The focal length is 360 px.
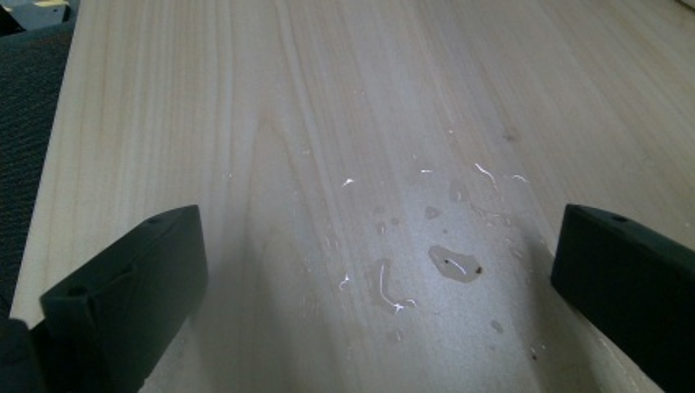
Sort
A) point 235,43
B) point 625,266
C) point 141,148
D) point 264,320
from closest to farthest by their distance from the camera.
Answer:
point 625,266 → point 264,320 → point 141,148 → point 235,43

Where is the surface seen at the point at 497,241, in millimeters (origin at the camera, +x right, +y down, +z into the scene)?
(43, 13, 100)

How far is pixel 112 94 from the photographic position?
0.126 meters

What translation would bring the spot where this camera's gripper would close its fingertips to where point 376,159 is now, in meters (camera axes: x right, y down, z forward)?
(0.000, -0.018, 0.001)

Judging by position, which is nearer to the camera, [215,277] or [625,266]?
[625,266]

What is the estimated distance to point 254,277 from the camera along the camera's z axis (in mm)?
96

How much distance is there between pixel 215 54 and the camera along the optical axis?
0.442 feet

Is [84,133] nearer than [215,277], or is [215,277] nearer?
[215,277]

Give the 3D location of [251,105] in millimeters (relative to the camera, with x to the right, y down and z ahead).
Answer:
(-33, -31, 123)

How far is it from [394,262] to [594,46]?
0.118 meters

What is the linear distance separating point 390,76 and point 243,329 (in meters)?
0.097

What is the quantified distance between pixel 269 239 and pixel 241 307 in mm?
19

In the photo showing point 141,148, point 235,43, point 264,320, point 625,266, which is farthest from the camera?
point 235,43

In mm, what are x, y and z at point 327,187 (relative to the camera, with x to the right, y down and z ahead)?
(-6, -3, 109)

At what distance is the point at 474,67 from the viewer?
131mm

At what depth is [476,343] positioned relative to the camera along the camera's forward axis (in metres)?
0.088

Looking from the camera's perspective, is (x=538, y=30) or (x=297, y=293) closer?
(x=297, y=293)

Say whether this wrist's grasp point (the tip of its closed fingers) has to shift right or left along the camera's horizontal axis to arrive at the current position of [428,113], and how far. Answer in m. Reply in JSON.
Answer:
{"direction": "right", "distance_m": 0.019}

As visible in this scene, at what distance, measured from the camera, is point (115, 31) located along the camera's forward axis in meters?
0.141

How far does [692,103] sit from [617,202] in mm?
54

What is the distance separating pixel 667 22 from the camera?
0.465 ft

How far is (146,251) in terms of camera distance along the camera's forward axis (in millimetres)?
60

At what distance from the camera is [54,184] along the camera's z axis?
11.0cm

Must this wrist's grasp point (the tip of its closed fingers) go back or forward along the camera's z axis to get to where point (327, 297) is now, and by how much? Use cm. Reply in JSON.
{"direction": "back", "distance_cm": 1.9}

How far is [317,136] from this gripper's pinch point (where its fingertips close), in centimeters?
3.2

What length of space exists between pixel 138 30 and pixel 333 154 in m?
0.099

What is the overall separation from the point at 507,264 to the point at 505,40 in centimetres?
9.1
